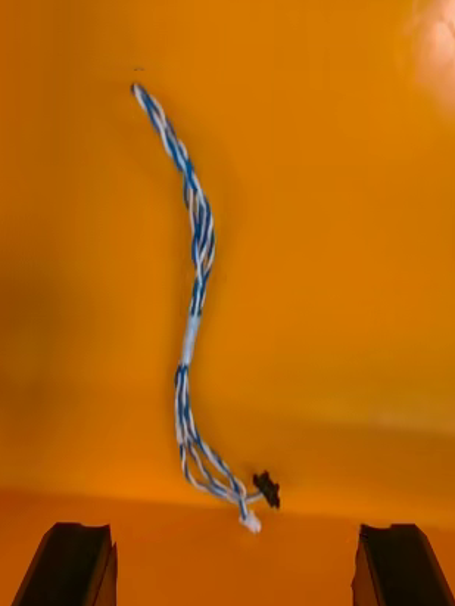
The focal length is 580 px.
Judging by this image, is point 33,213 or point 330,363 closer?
point 33,213

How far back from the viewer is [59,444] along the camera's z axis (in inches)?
8.74

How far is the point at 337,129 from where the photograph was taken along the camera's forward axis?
179mm

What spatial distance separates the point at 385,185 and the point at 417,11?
0.05 meters

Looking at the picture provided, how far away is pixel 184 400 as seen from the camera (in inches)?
8.32

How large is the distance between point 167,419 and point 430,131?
0.449 ft

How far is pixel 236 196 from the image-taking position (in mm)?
186

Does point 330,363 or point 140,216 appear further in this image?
point 330,363

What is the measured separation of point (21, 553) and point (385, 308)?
153mm

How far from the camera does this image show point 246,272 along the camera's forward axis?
197 millimetres

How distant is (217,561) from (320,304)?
103 mm

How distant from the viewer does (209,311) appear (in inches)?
7.98

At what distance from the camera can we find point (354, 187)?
18.7cm

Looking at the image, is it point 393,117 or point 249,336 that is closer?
point 393,117

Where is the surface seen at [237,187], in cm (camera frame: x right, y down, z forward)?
(0.3, -3.7, 18.5)

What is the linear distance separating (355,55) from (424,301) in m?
0.09

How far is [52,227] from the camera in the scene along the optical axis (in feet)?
0.61

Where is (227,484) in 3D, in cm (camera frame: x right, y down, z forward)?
(0.0, 7.1, 23.5)

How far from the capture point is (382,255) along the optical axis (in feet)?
0.65

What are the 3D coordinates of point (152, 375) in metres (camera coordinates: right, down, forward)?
(-0.027, 0.026, 0.212)

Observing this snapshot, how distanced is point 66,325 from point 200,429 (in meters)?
0.06

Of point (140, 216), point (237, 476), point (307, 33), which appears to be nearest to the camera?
point (307, 33)

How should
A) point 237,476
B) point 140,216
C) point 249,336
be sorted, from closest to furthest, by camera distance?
1. point 140,216
2. point 249,336
3. point 237,476
